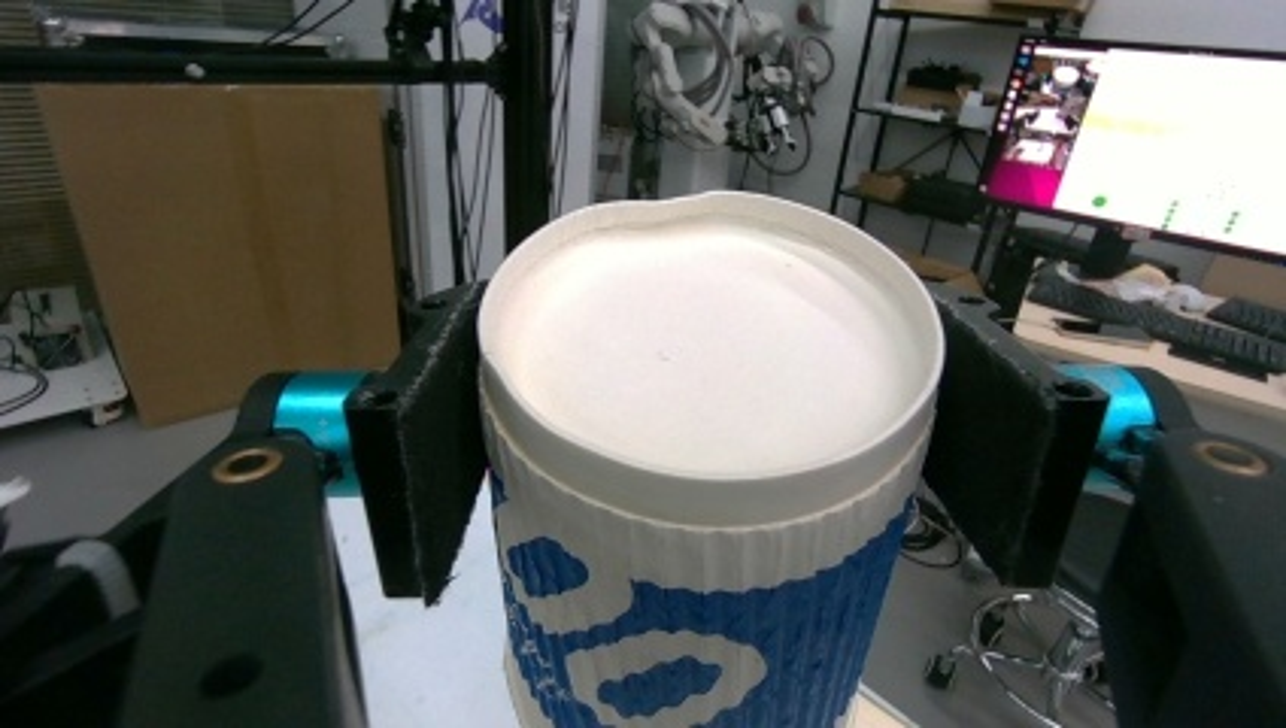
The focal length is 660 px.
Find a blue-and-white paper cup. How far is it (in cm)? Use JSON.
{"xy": [711, 332], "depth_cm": 9.9}
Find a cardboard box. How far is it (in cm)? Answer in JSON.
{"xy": [225, 177], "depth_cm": 168.3}
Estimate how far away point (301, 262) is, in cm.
188.2
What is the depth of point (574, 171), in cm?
236.8
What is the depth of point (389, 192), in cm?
207.5
